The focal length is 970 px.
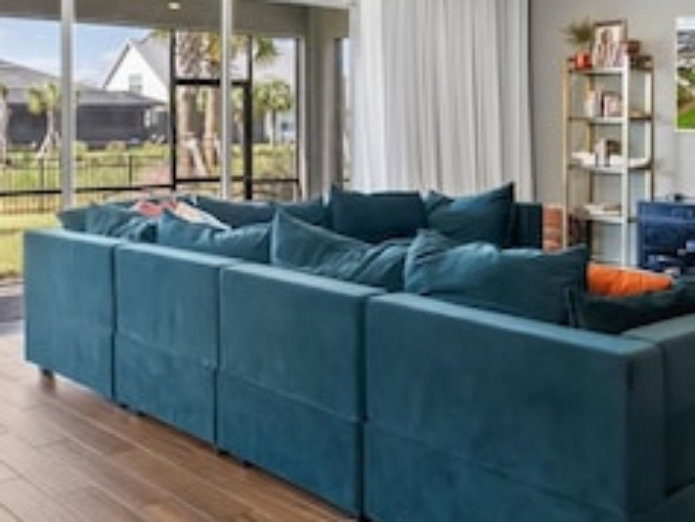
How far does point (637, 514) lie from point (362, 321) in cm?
107

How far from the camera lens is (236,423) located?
3771 mm

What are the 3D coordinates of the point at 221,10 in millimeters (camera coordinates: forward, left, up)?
(6894, 872, 1786)

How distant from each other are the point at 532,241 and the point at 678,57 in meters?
2.44

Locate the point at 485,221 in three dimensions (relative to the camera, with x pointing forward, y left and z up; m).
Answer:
(5.81, -0.85, 0.24)

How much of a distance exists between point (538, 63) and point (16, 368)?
5129 mm

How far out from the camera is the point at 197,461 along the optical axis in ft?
12.9

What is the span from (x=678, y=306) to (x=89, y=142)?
467 centimetres

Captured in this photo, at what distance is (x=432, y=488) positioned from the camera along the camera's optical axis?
291 centimetres

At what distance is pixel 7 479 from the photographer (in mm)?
3821

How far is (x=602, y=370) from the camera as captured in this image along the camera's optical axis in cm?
233

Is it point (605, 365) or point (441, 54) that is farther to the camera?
point (441, 54)

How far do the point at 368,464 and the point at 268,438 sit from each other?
550mm

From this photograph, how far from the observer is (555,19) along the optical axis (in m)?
8.27

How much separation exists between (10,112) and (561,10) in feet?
15.0

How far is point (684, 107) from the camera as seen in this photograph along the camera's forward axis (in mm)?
7281

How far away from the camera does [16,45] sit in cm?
620

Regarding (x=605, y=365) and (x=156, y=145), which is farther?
(x=156, y=145)

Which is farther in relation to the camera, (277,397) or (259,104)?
(259,104)

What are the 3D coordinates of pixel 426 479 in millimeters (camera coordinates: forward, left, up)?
(2932, -247, -633)

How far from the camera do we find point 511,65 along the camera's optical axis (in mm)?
8352

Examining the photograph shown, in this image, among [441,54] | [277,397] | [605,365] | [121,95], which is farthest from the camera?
[441,54]

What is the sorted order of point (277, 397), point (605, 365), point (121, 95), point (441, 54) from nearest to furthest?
point (605, 365)
point (277, 397)
point (121, 95)
point (441, 54)
